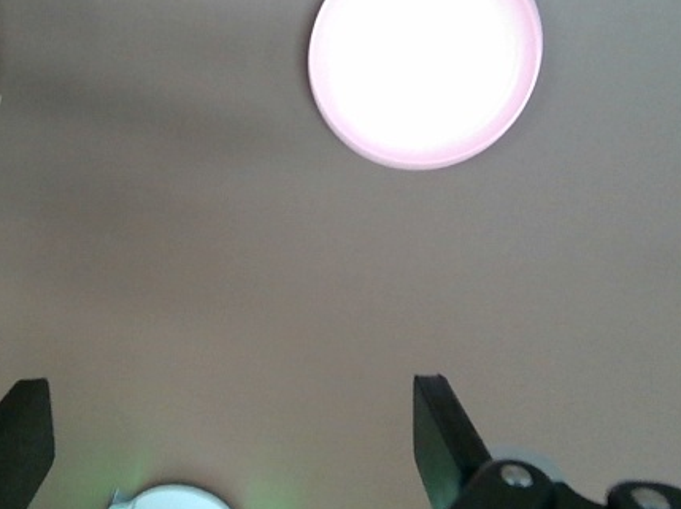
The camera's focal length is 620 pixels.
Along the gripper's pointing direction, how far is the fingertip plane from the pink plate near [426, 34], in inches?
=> Around 15 in forward.
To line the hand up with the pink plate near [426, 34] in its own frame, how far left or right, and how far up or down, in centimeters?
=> To line the gripper up with the pink plate near [426, 34] in its own frame, it should move 15 cm to the right and 13 cm up.
